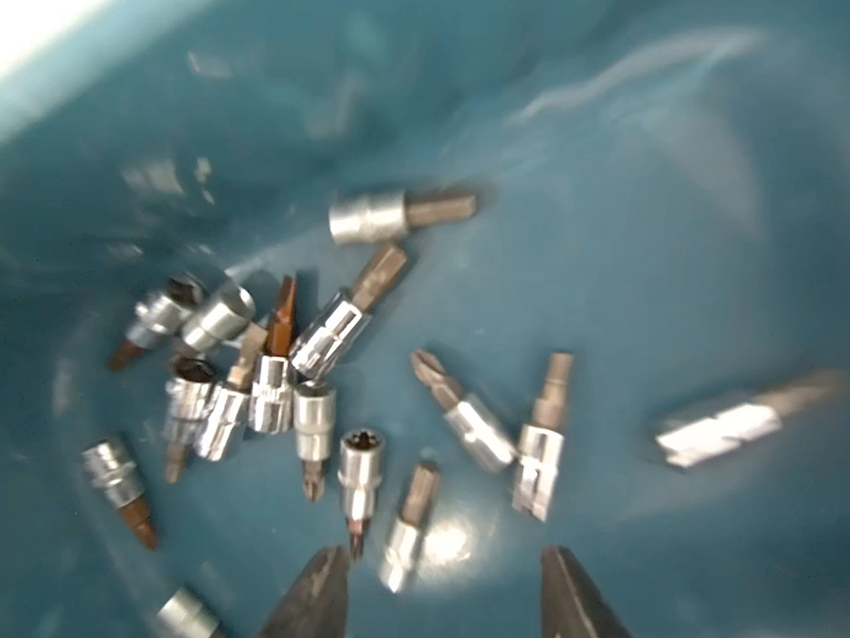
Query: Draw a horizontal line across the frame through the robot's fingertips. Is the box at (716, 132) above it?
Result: Yes.
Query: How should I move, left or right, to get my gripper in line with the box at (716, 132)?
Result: Should be right.
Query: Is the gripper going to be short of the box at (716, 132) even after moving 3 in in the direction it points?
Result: no
